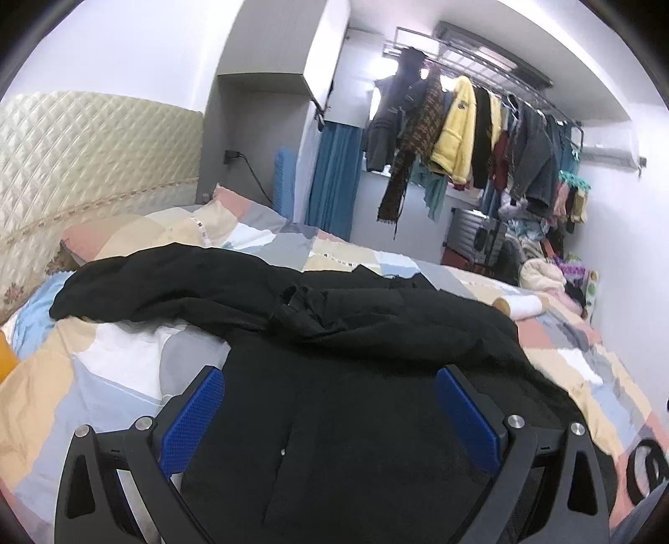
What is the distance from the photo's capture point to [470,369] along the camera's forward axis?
0.339 metres

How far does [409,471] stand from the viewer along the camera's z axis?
189 mm

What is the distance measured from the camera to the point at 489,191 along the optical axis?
6.646 ft

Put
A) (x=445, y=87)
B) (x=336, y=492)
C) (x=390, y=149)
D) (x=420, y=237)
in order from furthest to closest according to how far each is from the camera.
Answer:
1. (x=420, y=237)
2. (x=390, y=149)
3. (x=445, y=87)
4. (x=336, y=492)

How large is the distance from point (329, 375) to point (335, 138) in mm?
2172

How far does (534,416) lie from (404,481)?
251mm

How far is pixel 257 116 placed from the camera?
125.4 centimetres

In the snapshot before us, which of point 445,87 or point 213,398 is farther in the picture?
point 445,87

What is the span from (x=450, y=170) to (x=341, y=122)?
114.3 cm

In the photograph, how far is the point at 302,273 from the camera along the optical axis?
0.545m

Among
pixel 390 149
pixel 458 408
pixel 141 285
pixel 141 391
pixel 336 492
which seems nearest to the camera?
pixel 458 408

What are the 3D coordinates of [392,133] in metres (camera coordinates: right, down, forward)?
(0.416, -1.079, 1.476)

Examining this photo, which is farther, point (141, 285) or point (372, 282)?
point (372, 282)

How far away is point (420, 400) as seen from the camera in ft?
0.921

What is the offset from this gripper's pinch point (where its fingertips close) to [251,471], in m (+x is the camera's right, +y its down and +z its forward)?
(-0.068, 0.117, 0.042)

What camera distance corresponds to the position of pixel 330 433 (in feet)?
0.752

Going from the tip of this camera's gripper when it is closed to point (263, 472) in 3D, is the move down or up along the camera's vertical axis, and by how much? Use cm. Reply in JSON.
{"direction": "down", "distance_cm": 11.9}

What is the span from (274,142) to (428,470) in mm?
1614

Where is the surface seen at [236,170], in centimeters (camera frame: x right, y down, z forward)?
(-59.5, -76.4, 140.1)

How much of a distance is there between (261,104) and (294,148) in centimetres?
38.1

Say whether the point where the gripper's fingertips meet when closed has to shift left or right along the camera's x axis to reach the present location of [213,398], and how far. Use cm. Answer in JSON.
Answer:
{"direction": "left", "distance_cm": 5.2}

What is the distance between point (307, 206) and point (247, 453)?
7.226ft

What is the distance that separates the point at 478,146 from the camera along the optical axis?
1.099 metres

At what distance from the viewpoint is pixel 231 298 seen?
0.389 m

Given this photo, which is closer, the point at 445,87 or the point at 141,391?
the point at 141,391

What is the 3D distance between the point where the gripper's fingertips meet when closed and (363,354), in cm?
20.6

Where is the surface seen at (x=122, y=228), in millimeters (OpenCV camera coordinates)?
(-542, -166, 490)
